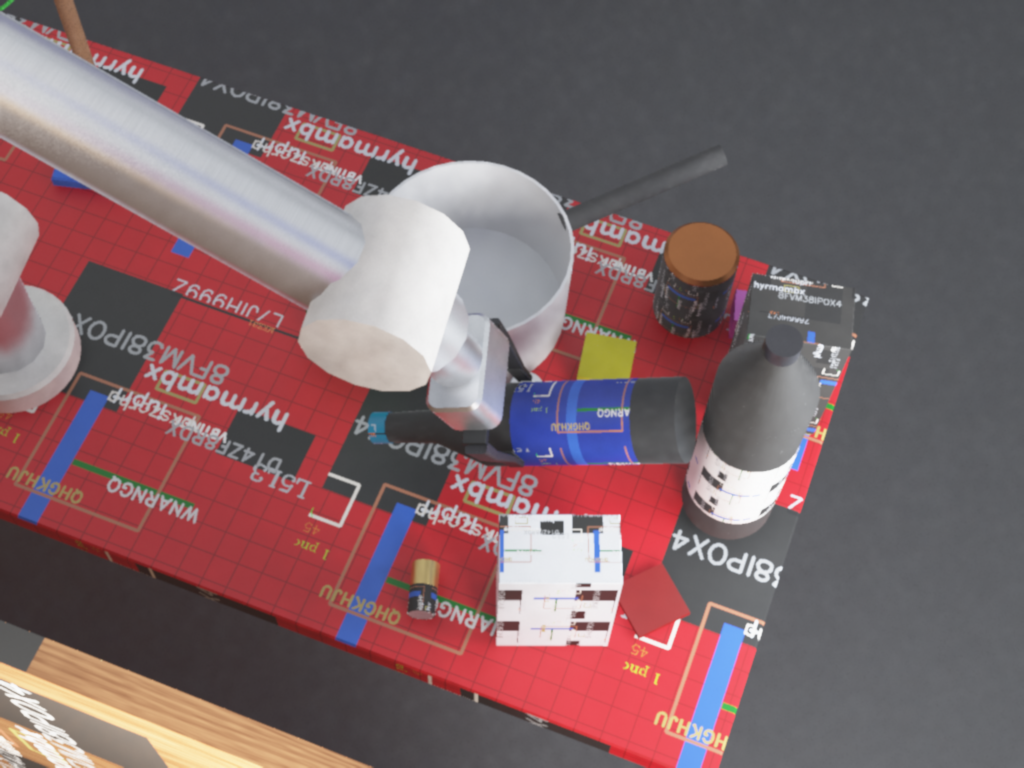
estimated 3D distance, the battery located at <423, 589> to the tile located at <651, 601> = 0.2m.
closest to lens, pixel <38, 133> or the bottle located at <571, 423> = Pixel <38, 133>.
point-to-point distance the bottle located at <571, 423>–pixel <38, 133> = 0.5m.
the tile located at <651, 601> camera range = 1.4m.
